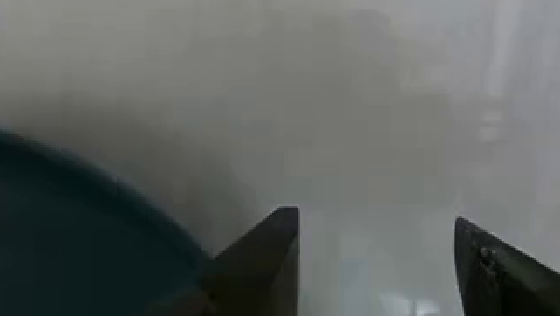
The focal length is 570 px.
Point x=27, y=102 is at a depth of 18.4 centimeters.
Going straight from point x=484, y=152 to point x=27, y=102 covers 14.4 centimeters.
Seen from the camera, point x=484, y=100 lies at a depth of 16.6 centimeters.
The real-world distance between point x=152, y=185 and point x=222, y=161 is approximately 2.4 centimeters.
Along the camera's viewing axis, point x=222, y=161 is 17.9 centimeters out.
Relative to the camera, point x=152, y=185 sits at a depth of 18.4 centimeters.
